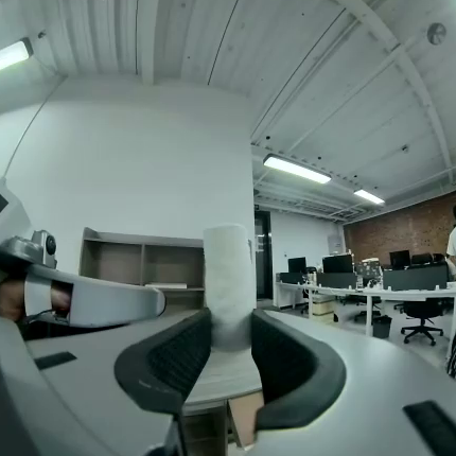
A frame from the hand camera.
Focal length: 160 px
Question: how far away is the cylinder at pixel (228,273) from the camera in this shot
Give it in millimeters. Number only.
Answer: 102

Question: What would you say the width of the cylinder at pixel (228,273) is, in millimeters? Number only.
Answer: 34

